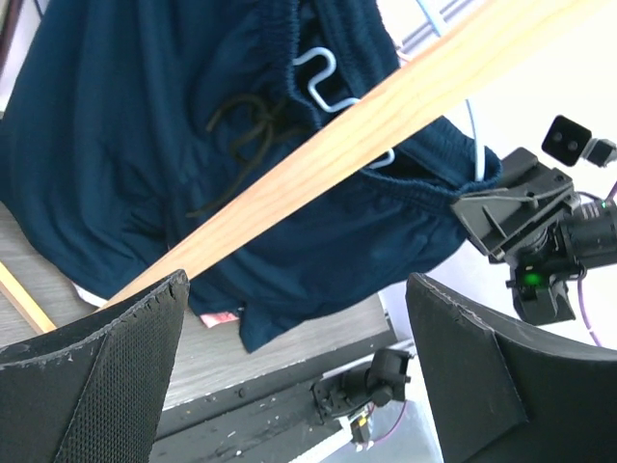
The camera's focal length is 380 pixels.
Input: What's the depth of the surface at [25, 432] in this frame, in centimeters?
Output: 6.1cm
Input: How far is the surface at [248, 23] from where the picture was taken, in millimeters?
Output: 270mm
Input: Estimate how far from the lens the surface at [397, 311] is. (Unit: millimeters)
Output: 975mm
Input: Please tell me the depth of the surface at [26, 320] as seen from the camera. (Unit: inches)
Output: 16.9in
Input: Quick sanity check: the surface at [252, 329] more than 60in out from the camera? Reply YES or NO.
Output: NO
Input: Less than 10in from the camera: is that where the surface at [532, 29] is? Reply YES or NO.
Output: YES
